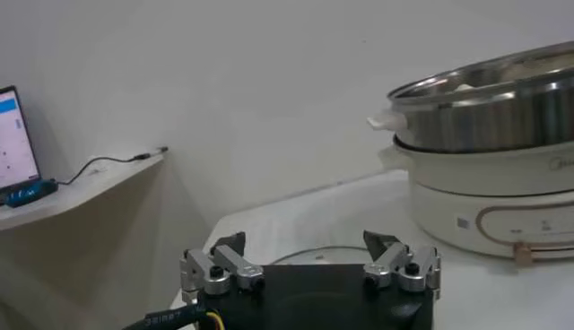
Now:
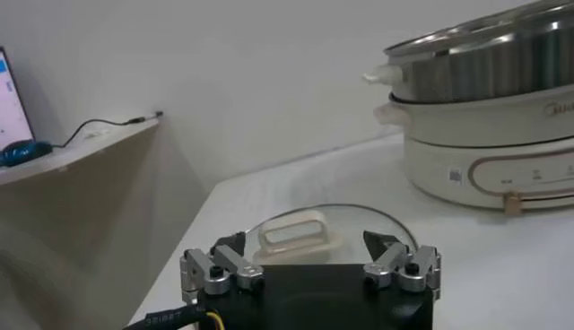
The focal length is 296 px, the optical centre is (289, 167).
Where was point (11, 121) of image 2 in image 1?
[17, 157]
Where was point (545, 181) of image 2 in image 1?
[555, 232]
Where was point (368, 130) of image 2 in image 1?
[371, 165]
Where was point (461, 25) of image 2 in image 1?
[461, 68]
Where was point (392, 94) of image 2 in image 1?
[396, 137]
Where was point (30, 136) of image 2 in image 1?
[35, 172]
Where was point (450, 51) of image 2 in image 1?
[453, 104]
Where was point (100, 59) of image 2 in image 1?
[108, 97]
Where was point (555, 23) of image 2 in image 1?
[554, 84]
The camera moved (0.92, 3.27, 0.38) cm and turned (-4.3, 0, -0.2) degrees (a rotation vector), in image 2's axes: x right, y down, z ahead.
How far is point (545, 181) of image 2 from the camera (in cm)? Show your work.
In image 1: (555, 232)
Lens distortion: small
With the camera's turn undone = (555, 232) rotated by (4.3, 0, 0.2) degrees = (551, 210)
Shift in y = 210 − 181 = 29 px
Pixels from centre = 210 − 167 = 43 px
Depth = (focal length × move down − pixels from centre × move ahead) / shift = (296 × 3.27 − 43 × 0.38) / 29 = (967.92 − 16.34) / 29 = 951.58 / 29 = 32.8 cm
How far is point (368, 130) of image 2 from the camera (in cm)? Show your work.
In image 1: (371, 165)
Lens distortion: small
With the camera's turn undone = (371, 165) rotated by (4.3, 0, 0.2) degrees = (371, 143)
Shift in y = 143 − 130 = 13 px
Pixels from centre = 143 − 167 = -24 px
Depth = (focal length × move down − pixels from centre × move ahead) / shift = (296 × 3.27 − (-24) × 0.38) / 13 = (967.92 − (-9.12)) / 13 = 977.04 / 13 = 75.2 cm
